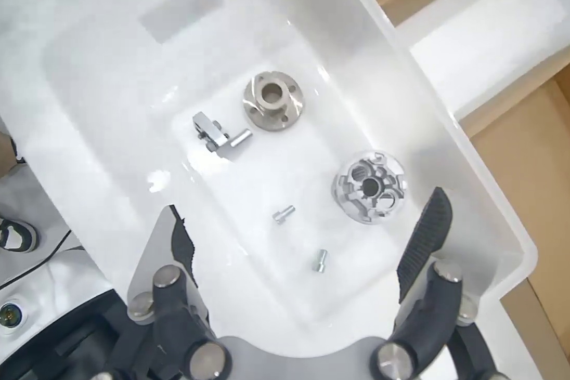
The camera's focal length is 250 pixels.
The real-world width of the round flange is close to 6 cm.
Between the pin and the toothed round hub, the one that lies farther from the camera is the pin.
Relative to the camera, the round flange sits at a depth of 22 cm.
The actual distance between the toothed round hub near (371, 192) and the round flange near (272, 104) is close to 12 cm.
